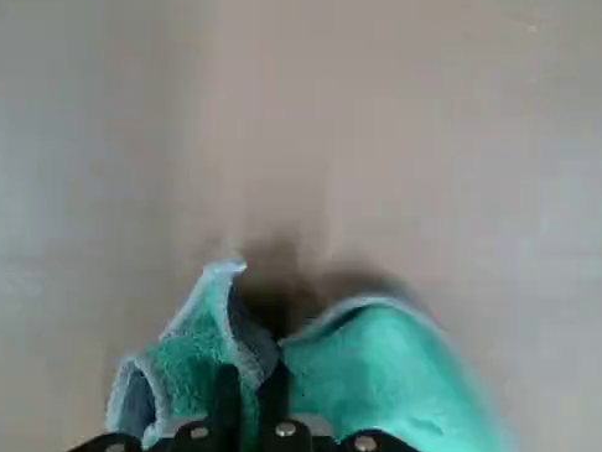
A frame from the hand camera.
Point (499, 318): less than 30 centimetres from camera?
yes

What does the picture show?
A black robotic gripper is holding a folded green cloth with light edging against a plain beige-grey surface.

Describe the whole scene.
A black gripper with silver screws reaches in from the bottom edge and pinches a fuzzy green cloth with a pale border. The cloth is bunched up around the gripper's fingers, with a greyish underside showing in places. Behind it is a plain, blurry beige-grey surface with nothing else distinct on it.

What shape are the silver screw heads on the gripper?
Round

